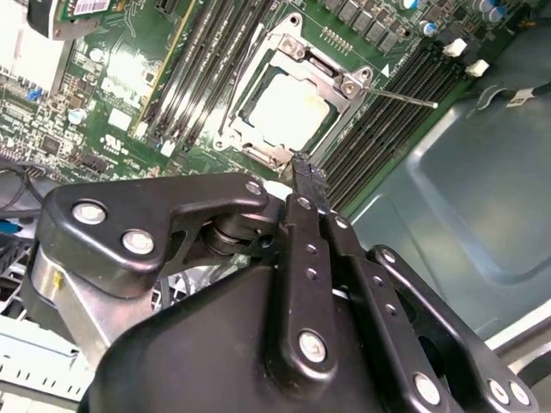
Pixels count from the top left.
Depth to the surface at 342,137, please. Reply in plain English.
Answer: It's roughly 24.1 cm from the lens.
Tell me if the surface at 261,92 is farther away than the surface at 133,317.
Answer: Yes
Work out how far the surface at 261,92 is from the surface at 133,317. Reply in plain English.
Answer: Around 18.0 cm.
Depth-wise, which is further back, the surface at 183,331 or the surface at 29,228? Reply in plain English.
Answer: The surface at 29,228 lies farther out.
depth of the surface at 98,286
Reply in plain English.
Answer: Around 6.8 cm.
